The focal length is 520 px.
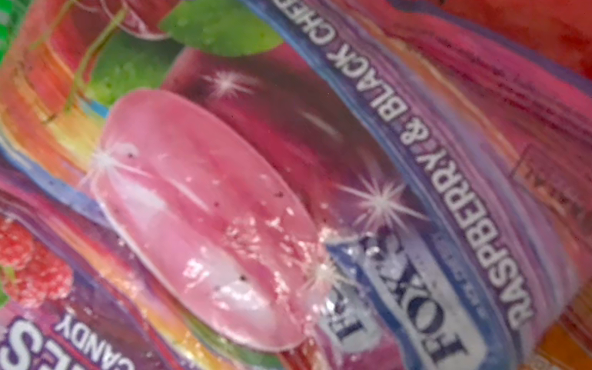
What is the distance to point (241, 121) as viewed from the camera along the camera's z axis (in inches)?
3.82

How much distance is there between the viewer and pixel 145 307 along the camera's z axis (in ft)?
0.345

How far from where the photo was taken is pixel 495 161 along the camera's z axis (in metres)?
0.093

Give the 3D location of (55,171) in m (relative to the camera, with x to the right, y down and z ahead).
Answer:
(-0.045, -0.002, 0.108)

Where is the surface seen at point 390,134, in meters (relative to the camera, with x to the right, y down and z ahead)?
(0.018, -0.009, 0.094)

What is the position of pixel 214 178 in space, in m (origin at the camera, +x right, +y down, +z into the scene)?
(-0.014, -0.001, 0.099)

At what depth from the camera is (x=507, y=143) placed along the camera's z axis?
94 millimetres

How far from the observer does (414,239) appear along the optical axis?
0.092 metres

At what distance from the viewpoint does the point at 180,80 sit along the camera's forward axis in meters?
0.100

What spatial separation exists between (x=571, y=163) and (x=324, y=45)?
5.2 centimetres

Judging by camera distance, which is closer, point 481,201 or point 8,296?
point 481,201

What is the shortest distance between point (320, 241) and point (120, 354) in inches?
1.83

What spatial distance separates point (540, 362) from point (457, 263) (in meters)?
0.042

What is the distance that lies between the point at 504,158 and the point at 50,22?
9.0 cm

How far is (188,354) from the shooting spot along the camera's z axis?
103 millimetres

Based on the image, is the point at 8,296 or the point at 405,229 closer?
the point at 405,229

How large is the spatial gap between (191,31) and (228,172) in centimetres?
2.5

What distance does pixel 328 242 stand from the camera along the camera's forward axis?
94mm

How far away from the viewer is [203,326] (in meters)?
0.101
